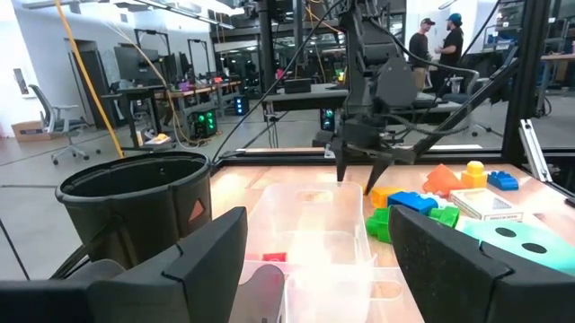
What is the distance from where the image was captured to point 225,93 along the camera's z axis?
511.5 centimetres

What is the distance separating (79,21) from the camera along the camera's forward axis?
4.355 meters

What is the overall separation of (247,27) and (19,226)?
411.2cm

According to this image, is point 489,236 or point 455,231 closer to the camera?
point 455,231

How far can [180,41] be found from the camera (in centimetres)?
498.8

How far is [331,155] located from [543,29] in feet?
1.704

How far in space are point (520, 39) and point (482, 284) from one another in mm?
780

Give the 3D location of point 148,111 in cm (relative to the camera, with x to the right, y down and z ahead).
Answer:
(-194.8, -73.1, 399.4)

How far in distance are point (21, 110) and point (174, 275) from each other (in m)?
6.049

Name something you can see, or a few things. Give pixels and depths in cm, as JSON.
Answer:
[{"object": "white office chair", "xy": [55, 121], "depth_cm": 411.7}]

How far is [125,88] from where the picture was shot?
373.8cm

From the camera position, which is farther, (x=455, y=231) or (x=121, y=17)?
(x=121, y=17)

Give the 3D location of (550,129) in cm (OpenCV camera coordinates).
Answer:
(289.7, -39.0, 320.3)

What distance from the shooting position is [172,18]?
15.860 ft

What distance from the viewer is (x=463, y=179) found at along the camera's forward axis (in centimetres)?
56.7

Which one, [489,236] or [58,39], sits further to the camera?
[58,39]

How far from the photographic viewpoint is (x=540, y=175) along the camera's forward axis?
0.594 m

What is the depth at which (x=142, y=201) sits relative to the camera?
0.988ft
